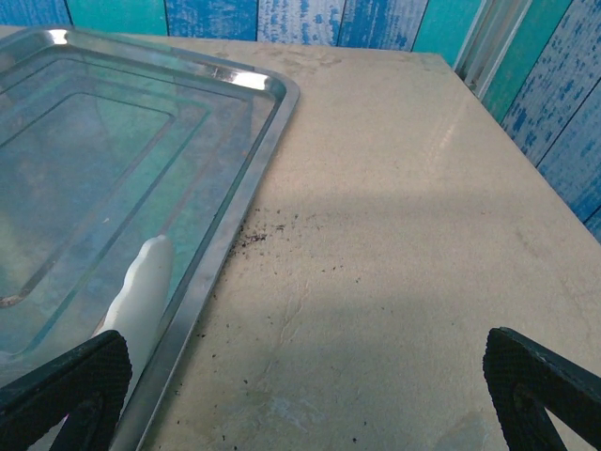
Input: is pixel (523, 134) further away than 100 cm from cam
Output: no
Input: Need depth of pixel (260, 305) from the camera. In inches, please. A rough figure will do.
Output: about 8 in
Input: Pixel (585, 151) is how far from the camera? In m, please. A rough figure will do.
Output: about 0.33 m
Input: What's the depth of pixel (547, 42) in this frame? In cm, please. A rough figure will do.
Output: about 37 cm
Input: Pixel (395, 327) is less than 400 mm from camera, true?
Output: yes
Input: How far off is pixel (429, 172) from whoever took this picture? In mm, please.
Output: about 286 mm
